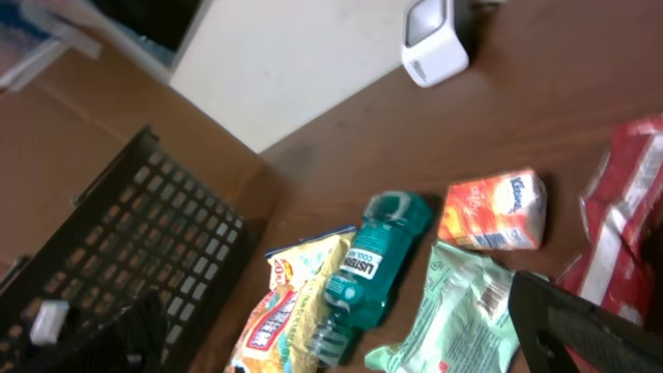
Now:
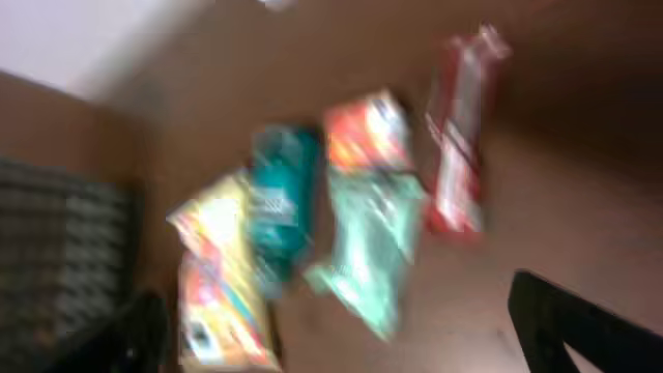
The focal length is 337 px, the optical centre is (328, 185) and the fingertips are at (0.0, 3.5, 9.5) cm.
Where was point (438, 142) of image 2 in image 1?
[592, 234]
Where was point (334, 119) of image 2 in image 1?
[457, 190]
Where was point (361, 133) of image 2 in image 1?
[483, 204]
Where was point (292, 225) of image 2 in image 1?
[375, 294]
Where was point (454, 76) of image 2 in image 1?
[635, 160]
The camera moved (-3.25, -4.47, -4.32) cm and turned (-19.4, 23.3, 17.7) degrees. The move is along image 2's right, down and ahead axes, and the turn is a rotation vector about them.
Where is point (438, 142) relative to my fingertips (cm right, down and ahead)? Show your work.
In image 1: (592, 234)
Lens distortion: small
Corrected for the turn = (592, 234) rotated by (19.4, -23.3, -17.7) degrees = (409, 69)
Shift in y = 69 − 142 = -73 px
Pixels from centre = 69 − 185 = -116 px
Depth = (focal length × move down − pixels from centre × move ahead) ÷ shift = (337 × (-4.47) − (-116) × (-4.32)) ÷ (-73) = (-1506.39 − 501.12) ÷ (-73) = -2007.51 ÷ (-73) = 27.5 cm
Right of the camera = (x − centre x) × depth ÷ focal length = (438 − 328) × 27.5 ÷ 337 = 9.0 cm
Down from the camera = (y − centre y) × depth ÷ focal length = (142 − 185) × 27.5 ÷ 337 = -3.5 cm
From the fingertips = (right, down, depth) − fingertips = (9.0, -3.5, 27.5) − (0.0, 3.5, 9.5) = (9.0, -7.0, 18.0) cm
Would closing now pinch that exact spot? no
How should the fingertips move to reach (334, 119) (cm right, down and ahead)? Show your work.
In image 1: (457, 190)
Lens distortion: small
Corrected for the turn = (457, 190) rotated by (19.4, -23.3, -17.7) degrees = (296, 56)
Shift in y = 56 − 119 = -63 px
Pixels from centre = 56 − 185 = -129 px
Depth = (focal length × move down − pixels from centre × move ahead) ÷ shift = (337 × (-4.47) − (-129) × (-4.32)) ÷ (-63) = (-1506.39 − 557.28) ÷ (-63) = -2063.67 ÷ (-63) = 32.8 cm
Right of the camera = (x − centre x) × depth ÷ focal length = (334 − 328) × 32.8 ÷ 337 = 0.6 cm
Down from the camera = (y − centre y) × depth ÷ focal length = (119 − 185) × 32.8 ÷ 337 = -6.4 cm
From the fingertips = (right, down, depth) − fingertips = (0.6, -6.4, 32.8) − (0.0, 3.5, 9.5) = (0.6, -9.9, 23.3) cm
Would closing now pinch that exact spot? no
